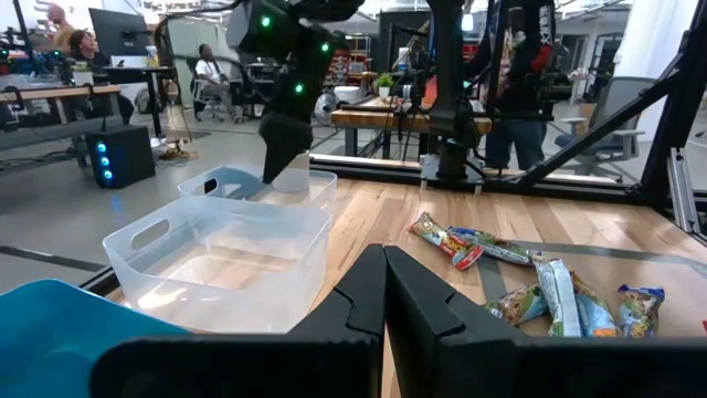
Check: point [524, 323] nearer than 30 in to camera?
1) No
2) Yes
2
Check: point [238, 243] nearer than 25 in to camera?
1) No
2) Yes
2
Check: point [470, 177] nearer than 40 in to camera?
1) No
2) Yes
2
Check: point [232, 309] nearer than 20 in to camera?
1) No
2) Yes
2
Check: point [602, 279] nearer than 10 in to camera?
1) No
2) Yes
1
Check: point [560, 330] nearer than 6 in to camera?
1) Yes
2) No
2
